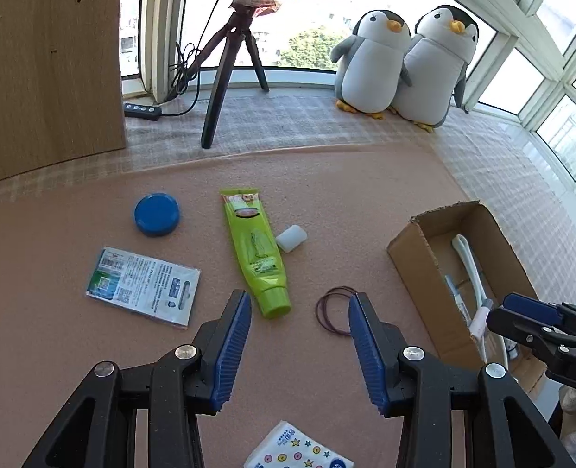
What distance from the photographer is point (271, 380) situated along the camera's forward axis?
0.230 m

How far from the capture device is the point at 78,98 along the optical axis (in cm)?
24.6

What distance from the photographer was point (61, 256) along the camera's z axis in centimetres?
23.1

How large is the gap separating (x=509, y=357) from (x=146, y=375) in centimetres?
42.8

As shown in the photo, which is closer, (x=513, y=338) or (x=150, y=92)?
(x=513, y=338)

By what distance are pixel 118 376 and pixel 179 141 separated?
1.145 ft

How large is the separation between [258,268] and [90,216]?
0.202 m

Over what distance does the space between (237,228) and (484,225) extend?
1.138 feet

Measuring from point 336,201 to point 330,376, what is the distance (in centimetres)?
21.5

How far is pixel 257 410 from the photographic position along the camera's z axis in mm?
212

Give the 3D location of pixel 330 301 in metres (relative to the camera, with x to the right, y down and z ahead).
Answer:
(0.043, 0.070, 0.286)

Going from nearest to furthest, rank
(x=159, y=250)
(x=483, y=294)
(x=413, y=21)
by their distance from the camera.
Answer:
(x=159, y=250) → (x=483, y=294) → (x=413, y=21)

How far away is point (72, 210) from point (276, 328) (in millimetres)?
265

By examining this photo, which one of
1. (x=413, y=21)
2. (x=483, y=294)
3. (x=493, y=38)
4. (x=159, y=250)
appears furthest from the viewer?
(x=493, y=38)

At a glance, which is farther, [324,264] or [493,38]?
[493,38]

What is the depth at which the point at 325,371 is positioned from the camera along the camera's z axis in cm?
24.5

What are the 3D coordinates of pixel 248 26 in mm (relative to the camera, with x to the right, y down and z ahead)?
(-56, -273, 302)

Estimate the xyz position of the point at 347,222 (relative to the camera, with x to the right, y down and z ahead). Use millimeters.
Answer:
(74, -14, 349)

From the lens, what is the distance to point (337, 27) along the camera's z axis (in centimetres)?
44.7

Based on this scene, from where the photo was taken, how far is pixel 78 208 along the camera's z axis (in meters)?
0.266

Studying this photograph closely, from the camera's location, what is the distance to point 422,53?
444mm

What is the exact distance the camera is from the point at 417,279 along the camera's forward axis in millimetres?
293

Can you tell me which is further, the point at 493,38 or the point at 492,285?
the point at 493,38
